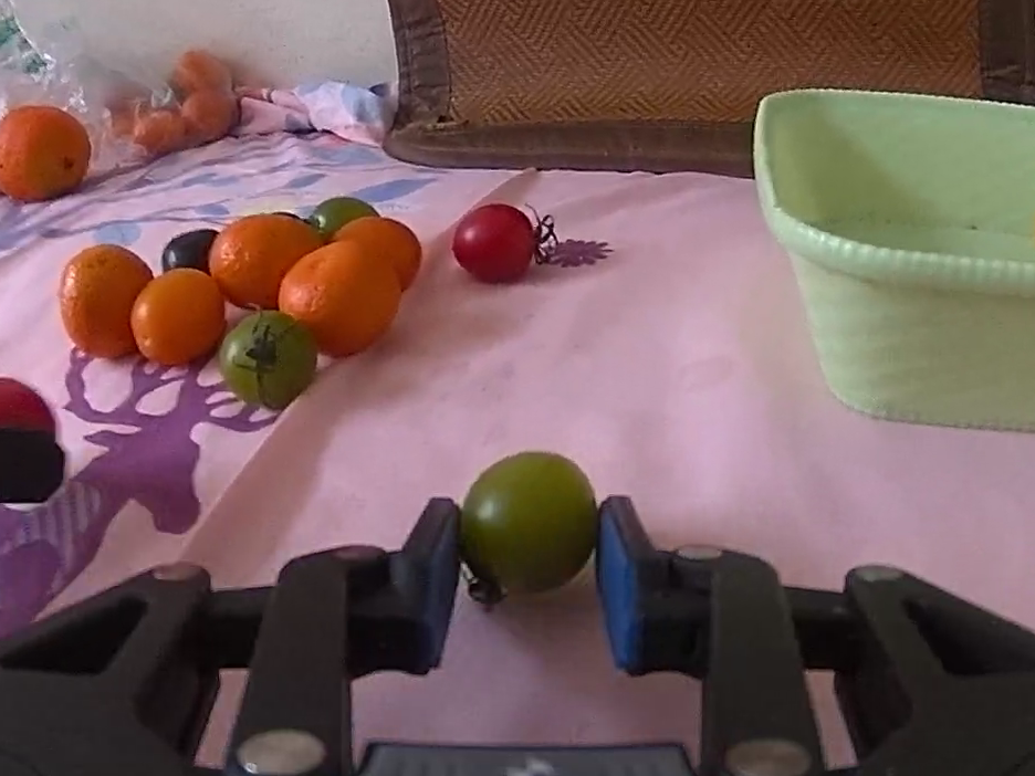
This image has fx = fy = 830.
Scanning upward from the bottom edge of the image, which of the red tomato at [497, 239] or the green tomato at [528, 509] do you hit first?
the green tomato
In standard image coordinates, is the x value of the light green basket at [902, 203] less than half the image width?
no
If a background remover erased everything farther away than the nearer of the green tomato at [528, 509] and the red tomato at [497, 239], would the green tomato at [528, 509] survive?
yes
